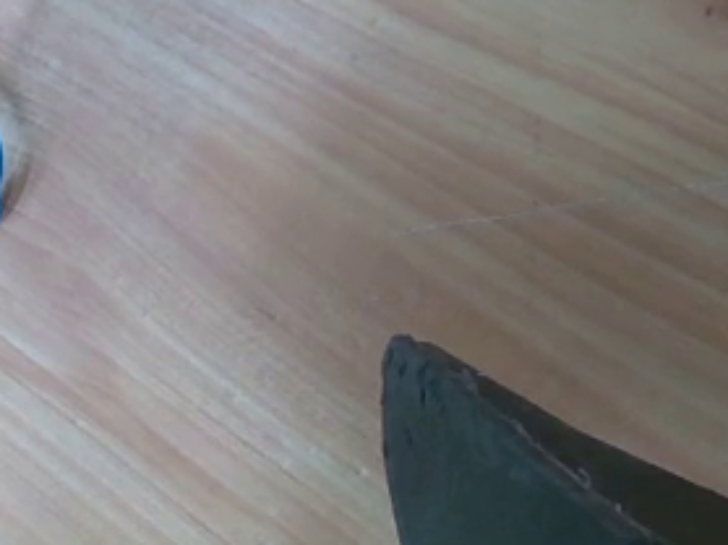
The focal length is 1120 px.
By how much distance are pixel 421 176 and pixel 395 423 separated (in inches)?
1.63

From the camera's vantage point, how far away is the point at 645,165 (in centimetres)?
15.9

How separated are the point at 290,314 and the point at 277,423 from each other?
0.066ft

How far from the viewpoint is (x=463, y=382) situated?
0.13 metres

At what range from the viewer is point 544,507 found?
10.0 cm

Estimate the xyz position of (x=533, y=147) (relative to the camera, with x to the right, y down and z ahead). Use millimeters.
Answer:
(22, -17, 163)

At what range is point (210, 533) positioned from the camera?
203 mm

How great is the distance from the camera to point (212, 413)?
0.639ft

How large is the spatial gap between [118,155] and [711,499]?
114 millimetres

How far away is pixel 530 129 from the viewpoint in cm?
16.2

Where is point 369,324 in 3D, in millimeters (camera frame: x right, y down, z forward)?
(0, 8, 180)

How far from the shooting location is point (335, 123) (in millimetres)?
171

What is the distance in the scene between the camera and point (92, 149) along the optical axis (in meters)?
0.19

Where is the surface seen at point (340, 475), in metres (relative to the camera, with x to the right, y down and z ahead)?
(-0.005, 0.033, 0.190)

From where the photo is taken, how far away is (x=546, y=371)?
0.567ft

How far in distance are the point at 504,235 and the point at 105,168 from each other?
0.216ft
